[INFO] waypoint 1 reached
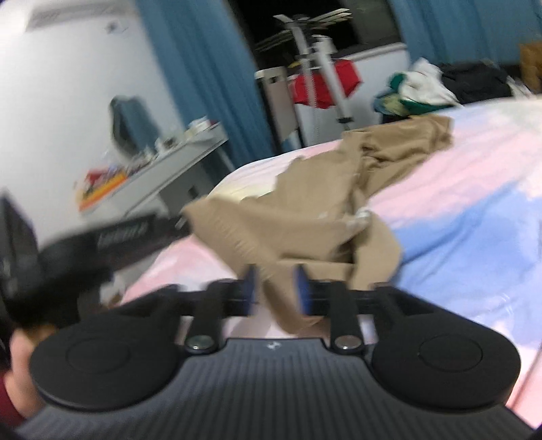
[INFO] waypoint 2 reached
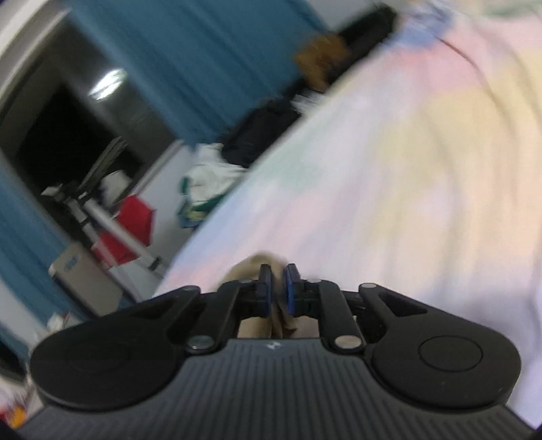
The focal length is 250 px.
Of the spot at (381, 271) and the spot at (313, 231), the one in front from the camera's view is the spot at (381, 271).
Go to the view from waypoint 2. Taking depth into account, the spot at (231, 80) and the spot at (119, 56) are 29.8 inches apart.
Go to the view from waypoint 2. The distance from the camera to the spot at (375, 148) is 10.1 inches.
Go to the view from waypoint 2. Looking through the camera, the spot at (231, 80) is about 57.0 inches away.
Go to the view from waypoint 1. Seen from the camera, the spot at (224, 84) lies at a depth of 71.7 inches.
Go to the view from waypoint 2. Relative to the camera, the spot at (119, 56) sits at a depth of 42.8 inches.
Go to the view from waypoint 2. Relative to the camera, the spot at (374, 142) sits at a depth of 10.5 inches.
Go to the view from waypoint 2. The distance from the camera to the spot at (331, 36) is 50.3 inches.
